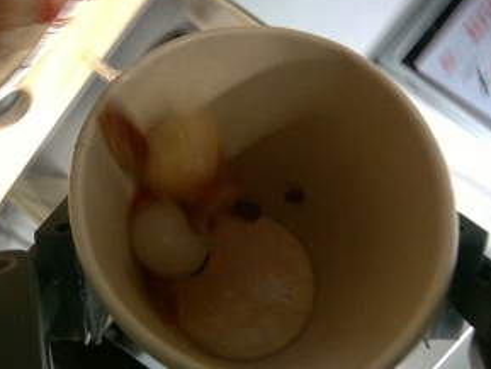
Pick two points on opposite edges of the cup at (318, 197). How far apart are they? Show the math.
True size ≈ 7.1 cm
Opposite edges: (70, 197), (452, 197)
Size in pixels = 452 − 70 = 382 px
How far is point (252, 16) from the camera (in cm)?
143.2
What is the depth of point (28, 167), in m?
1.70
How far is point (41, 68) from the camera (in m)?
0.36
